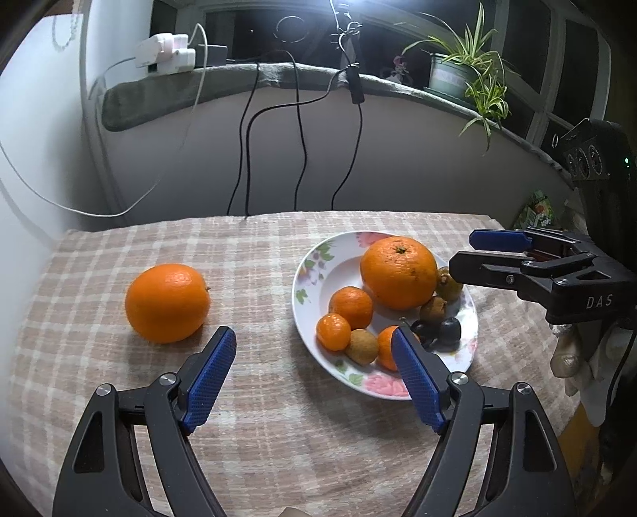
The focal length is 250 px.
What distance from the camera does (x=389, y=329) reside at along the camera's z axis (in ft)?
0.578

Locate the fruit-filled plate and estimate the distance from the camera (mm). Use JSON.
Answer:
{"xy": [309, 274], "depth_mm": 213}

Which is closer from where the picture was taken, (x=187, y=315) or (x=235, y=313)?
(x=187, y=315)

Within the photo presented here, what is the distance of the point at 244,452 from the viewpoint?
0.126 m

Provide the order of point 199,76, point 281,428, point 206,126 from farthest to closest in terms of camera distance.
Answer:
point 206,126, point 199,76, point 281,428

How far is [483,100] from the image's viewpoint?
0.275m

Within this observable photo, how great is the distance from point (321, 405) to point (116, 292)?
0.229 metres

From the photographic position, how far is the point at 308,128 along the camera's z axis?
362mm

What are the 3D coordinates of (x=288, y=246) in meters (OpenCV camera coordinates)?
(-0.028, -0.021, 0.276)

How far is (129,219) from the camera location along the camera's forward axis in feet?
1.255

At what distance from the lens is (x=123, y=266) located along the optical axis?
220 mm

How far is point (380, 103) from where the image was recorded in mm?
342

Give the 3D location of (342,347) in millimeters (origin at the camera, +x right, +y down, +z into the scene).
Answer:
(20, 57, 161)

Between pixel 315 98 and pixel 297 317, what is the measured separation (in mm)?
335

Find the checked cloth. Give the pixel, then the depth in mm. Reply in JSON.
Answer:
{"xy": [258, 254], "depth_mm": 261}

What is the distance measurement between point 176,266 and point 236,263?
83mm

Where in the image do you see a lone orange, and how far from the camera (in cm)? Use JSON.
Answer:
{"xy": [167, 303], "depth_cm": 15.0}

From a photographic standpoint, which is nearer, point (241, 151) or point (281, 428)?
point (281, 428)

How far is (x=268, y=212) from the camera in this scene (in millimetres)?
454

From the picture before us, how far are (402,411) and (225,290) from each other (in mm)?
189
